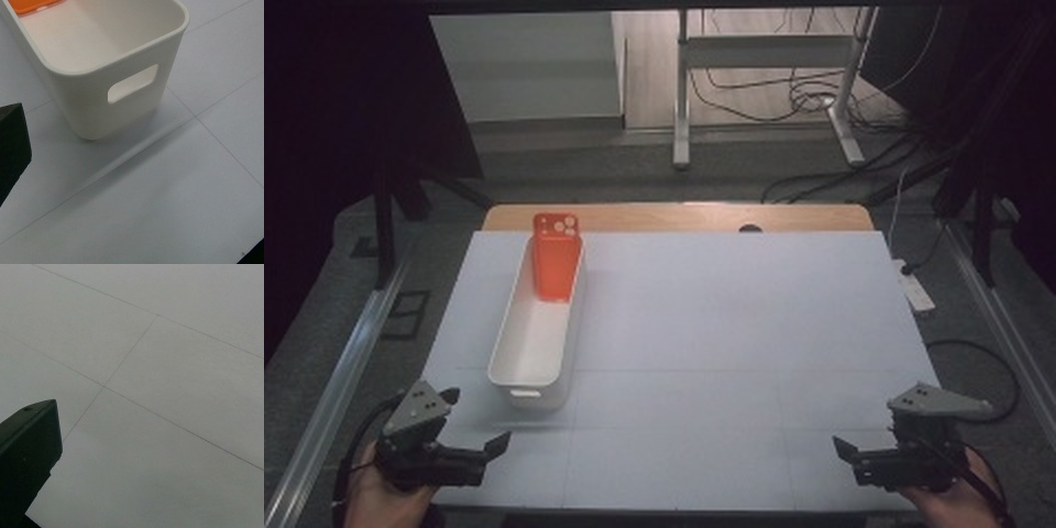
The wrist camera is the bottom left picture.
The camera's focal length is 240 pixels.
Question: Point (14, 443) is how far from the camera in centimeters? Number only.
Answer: 7

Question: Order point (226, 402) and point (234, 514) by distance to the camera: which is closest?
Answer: point (234, 514)

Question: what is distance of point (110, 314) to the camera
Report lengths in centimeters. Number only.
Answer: 25

